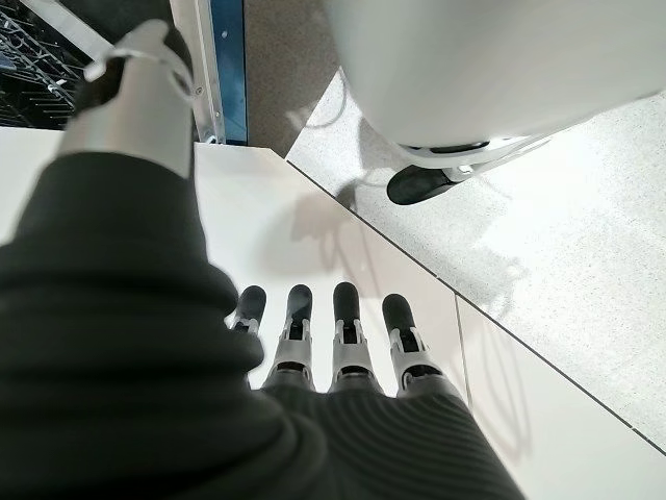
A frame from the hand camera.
Question: Depth estimate for the spot at [557, 217], please.
Answer: ~525 millimetres

Question: The spot at [484, 232] is it farther from camera than the spot at [340, 169]? True or false?
Answer: false

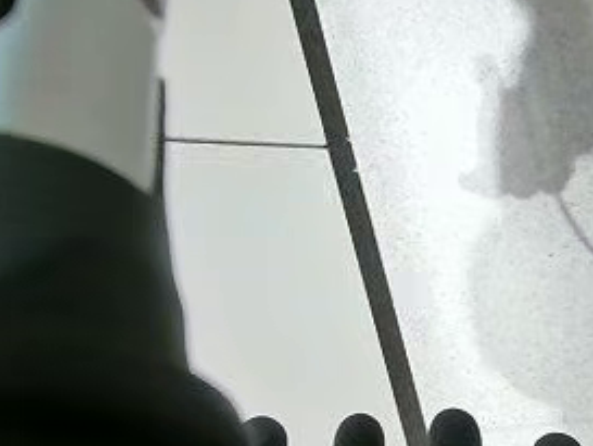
Question: Depth estimate for the spot at [398, 153], please.
Answer: ~639 millimetres

